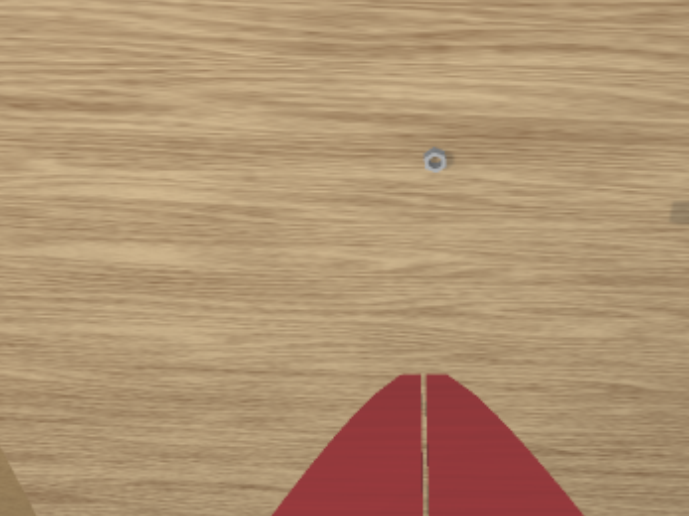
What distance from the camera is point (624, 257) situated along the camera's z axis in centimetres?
32.7

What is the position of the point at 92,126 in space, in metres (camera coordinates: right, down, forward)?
(-0.114, -0.061, 0.315)

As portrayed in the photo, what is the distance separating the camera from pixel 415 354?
15.21 inches

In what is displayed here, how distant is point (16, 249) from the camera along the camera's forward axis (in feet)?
1.21

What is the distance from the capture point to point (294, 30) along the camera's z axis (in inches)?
10.79

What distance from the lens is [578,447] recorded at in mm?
425

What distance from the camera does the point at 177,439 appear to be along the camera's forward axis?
45.9 cm

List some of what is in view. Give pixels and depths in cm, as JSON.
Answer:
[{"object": "nut", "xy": [435, 165], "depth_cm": 30.3}]

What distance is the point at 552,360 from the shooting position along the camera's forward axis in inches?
14.89

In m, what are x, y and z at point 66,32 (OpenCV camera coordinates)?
(-0.115, -0.095, 0.287)

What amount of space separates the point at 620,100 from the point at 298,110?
0.463ft

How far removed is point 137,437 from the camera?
18.16 inches
